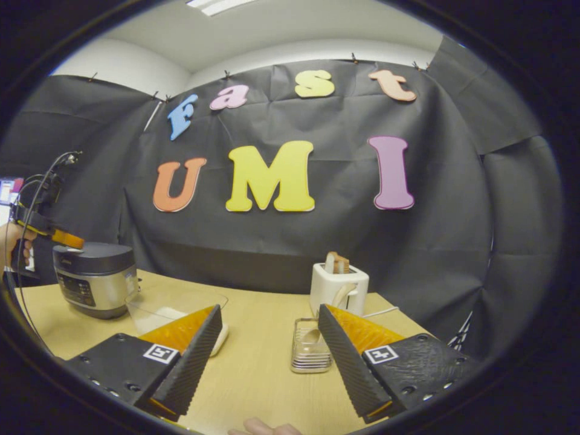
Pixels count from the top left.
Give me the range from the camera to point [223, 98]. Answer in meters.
Around 0.89 m.
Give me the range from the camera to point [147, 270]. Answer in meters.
Around 0.84 m.
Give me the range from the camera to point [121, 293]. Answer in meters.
Around 0.30 m.
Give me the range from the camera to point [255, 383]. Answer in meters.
Around 0.20 m.
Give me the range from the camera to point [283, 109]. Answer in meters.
Around 0.78 m.
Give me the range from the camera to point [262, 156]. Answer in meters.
Around 0.76 m.
